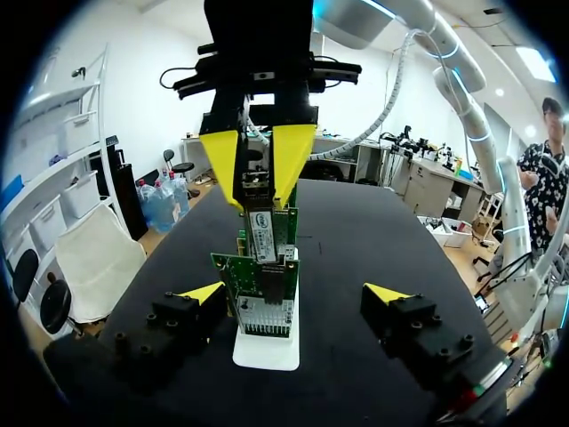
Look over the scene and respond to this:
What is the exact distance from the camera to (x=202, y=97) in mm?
2478

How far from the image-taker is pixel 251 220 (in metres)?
0.09

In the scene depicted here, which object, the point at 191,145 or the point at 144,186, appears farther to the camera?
the point at 191,145

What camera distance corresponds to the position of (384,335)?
0.07 m

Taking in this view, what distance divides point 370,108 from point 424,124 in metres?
1.00

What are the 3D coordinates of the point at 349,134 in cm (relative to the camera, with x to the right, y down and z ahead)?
(87.8, -128.5, 261.3)

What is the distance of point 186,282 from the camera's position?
0.26 metres

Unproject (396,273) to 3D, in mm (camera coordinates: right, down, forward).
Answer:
(200, 108, 310)

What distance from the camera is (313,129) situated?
3.22 inches

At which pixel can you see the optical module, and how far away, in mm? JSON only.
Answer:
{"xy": [264, 233], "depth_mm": 99}

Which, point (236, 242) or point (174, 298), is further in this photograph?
point (236, 242)

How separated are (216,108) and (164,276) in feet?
1.00

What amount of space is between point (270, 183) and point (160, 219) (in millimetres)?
1931

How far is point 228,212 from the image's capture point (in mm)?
470

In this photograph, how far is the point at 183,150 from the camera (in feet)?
7.92

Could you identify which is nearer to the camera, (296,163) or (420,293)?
(296,163)

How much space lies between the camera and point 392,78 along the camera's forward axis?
202.7 centimetres

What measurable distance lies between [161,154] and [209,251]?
244.8cm
